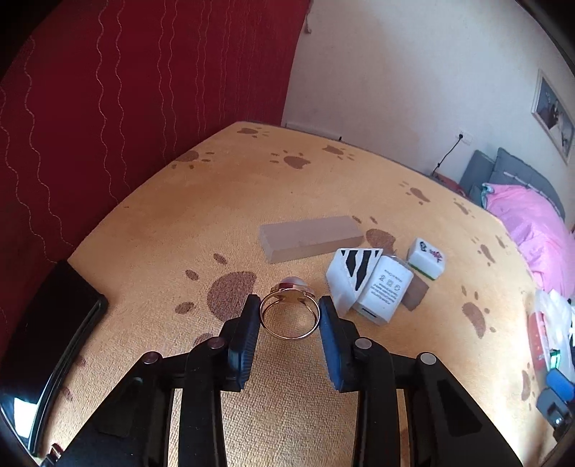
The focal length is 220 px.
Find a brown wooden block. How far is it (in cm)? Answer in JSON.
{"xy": [310, 237], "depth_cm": 17.6}
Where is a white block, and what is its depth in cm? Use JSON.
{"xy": [424, 257], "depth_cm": 18.3}
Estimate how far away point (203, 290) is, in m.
0.140
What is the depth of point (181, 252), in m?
0.157
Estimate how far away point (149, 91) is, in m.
0.168
